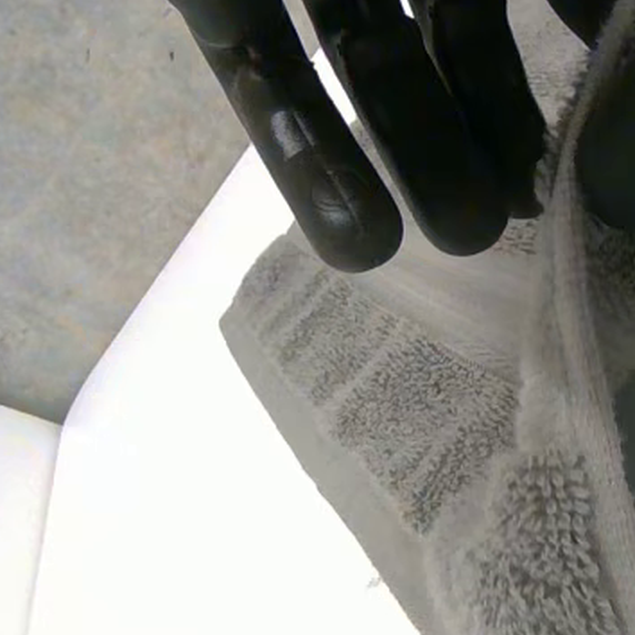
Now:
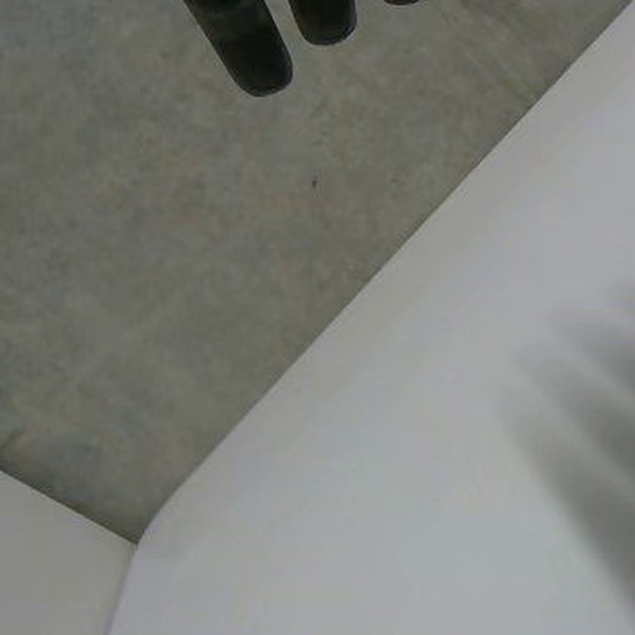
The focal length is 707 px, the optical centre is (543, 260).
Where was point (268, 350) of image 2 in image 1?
[157, 227]
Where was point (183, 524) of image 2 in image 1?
[104, 394]
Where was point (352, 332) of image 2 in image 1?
[237, 196]
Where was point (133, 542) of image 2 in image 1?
[59, 423]
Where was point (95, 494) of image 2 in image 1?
[10, 384]
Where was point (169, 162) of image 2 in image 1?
[8, 43]
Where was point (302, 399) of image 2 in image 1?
[197, 263]
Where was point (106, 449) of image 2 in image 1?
[11, 340]
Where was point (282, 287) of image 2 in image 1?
[159, 163]
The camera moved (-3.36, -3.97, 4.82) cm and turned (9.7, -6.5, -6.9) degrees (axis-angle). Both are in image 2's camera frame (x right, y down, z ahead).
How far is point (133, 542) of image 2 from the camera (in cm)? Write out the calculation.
Match in image 1: (59, 423)
Lens distortion: too large to triangulate
Depth by eye ≈ 64.8 cm
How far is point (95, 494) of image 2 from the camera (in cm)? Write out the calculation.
Match in image 1: (10, 384)
Lens distortion: too large to triangulate
Depth by eye ≈ 63.6 cm
